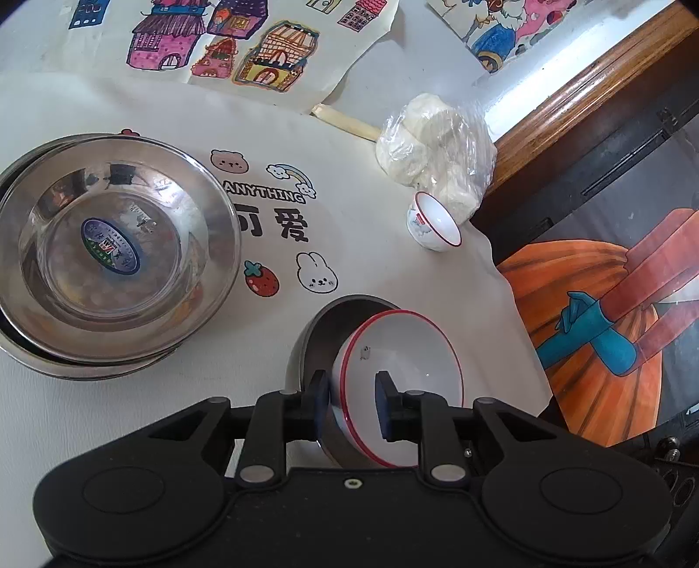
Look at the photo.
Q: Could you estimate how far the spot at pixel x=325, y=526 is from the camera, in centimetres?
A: Roughly 4.6 centimetres
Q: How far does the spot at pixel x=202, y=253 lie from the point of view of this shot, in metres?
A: Roughly 0.181 metres
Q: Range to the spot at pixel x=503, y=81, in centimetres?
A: Roughly 48.1 centimetres
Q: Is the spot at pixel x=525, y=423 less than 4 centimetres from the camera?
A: Nope
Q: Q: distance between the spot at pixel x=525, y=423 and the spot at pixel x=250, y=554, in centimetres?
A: Roughly 7.5 centimetres
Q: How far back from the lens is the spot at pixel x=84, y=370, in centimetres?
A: Roughly 10.0 centimetres
